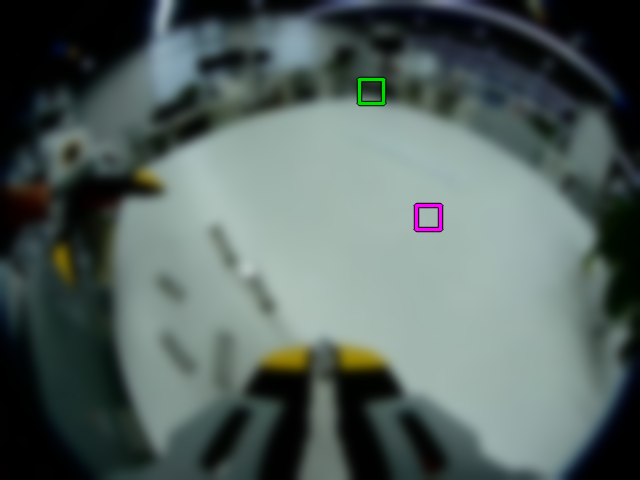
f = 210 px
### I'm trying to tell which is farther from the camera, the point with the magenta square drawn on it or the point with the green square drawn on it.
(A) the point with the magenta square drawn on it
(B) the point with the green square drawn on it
B

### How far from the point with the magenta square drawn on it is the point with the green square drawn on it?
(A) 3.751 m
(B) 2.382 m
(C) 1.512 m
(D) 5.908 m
A

